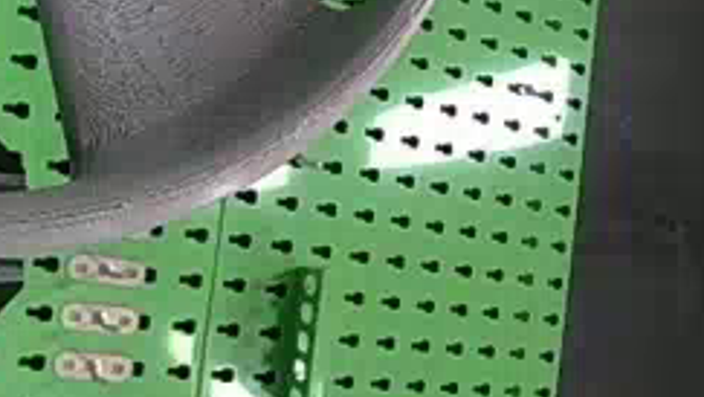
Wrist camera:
Query: Locate a bracket with one point.
Result: [305, 343]
Query: Taking 300mm as the threshold, is the point at [450, 236] beyond it from the camera? True or false?
Result: True
